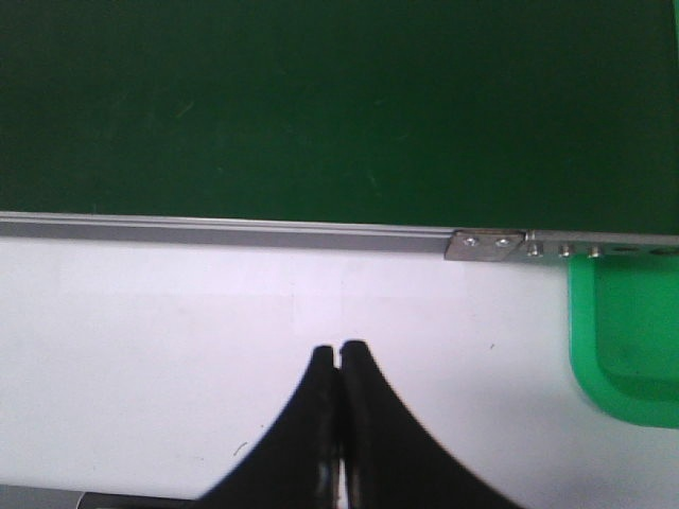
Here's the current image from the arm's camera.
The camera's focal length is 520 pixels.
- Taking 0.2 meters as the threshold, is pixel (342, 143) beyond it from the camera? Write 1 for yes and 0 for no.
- 1
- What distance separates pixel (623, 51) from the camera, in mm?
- about 266 millimeters
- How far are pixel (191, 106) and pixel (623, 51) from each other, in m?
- about 0.22 meters
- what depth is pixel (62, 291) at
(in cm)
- about 34 centimeters
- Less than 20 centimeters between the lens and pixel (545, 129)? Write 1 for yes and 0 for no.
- 0
